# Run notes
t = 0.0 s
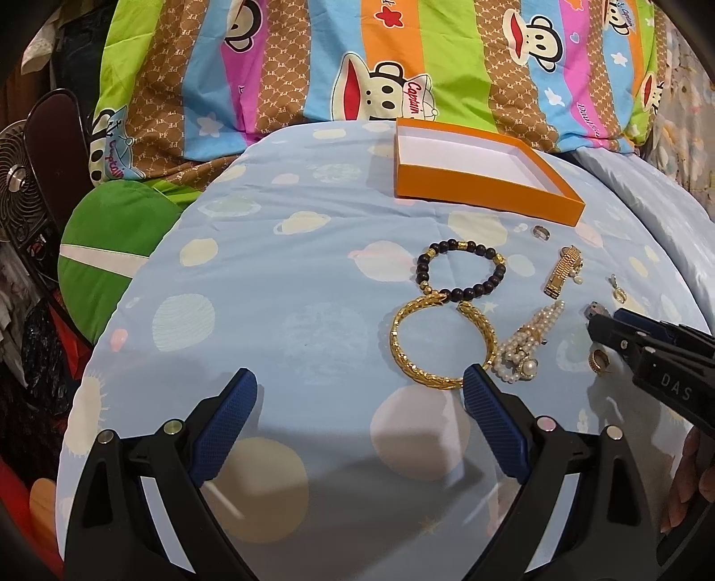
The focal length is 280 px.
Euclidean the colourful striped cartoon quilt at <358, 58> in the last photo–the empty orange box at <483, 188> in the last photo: 403 mm.
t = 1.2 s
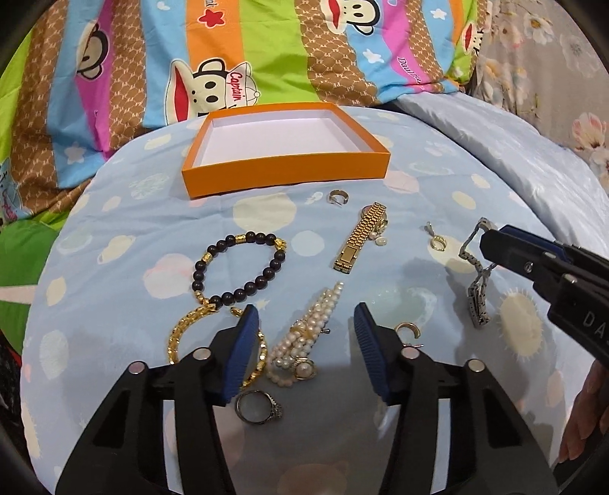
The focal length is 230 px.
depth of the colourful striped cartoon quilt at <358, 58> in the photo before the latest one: 390 mm.
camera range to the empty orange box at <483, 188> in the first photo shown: 223 mm.
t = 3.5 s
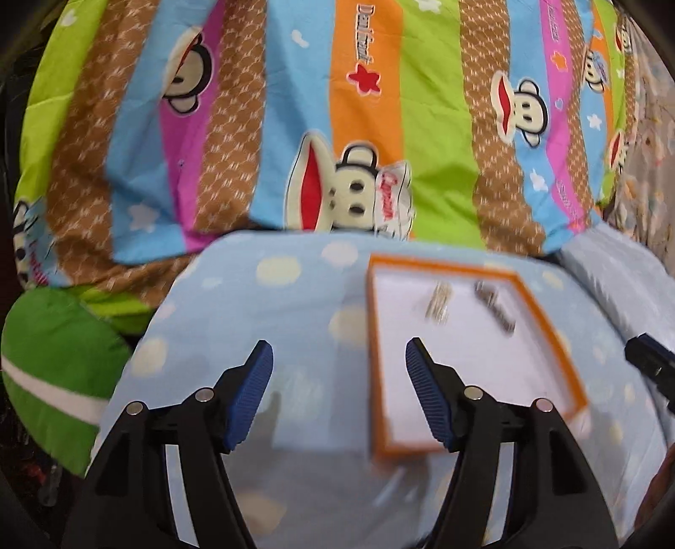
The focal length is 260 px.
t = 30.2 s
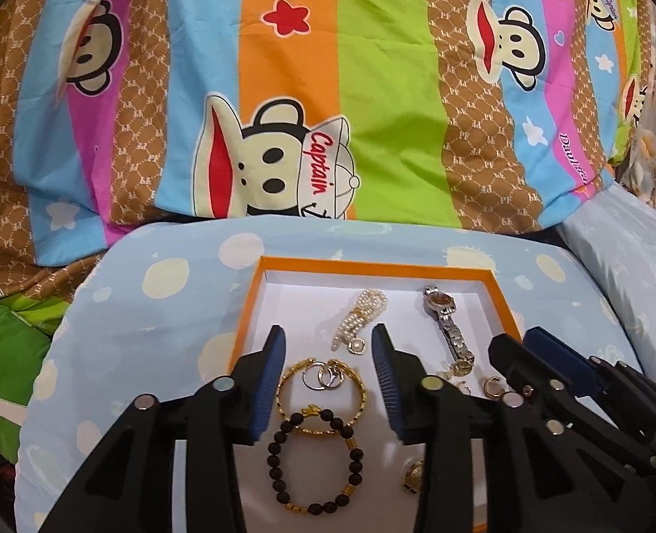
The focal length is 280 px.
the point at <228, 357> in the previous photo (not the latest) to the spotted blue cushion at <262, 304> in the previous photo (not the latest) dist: 68 mm.
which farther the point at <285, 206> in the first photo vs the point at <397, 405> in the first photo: The point at <285, 206> in the first photo.
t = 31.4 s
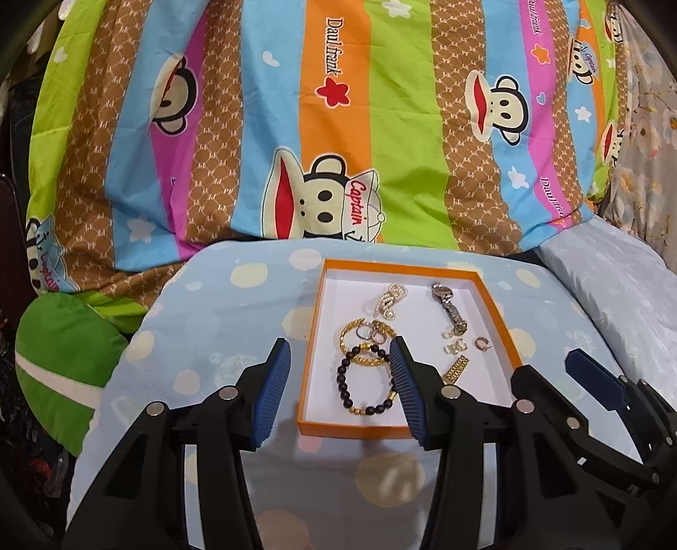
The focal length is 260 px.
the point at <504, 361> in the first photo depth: 131 mm.
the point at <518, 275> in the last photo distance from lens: 372 mm.
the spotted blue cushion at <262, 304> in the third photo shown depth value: 252 mm.
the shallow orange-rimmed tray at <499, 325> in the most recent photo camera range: 250 mm.
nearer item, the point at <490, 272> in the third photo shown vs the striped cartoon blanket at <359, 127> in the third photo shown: The point at <490, 272> in the third photo shown.
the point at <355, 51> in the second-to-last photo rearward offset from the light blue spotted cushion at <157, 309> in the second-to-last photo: 81 mm.
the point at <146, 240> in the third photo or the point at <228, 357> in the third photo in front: The point at <228, 357> in the third photo.
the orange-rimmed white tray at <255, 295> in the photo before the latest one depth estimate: 207 mm.
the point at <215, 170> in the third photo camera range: 391 mm.
